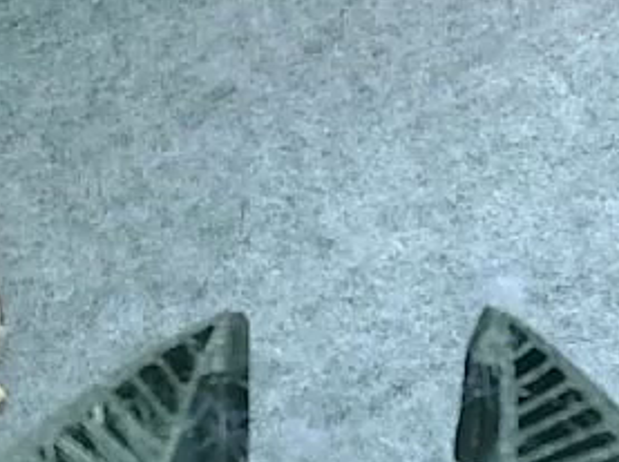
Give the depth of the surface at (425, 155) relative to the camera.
26.0 cm.
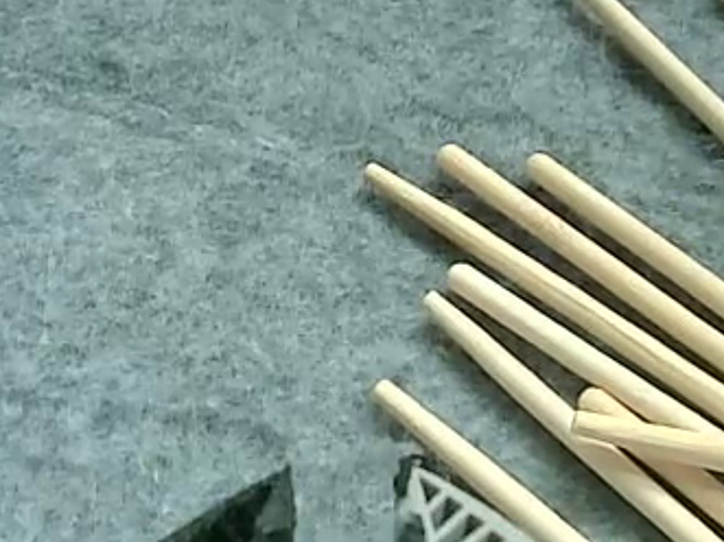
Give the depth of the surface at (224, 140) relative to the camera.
20.1 cm.
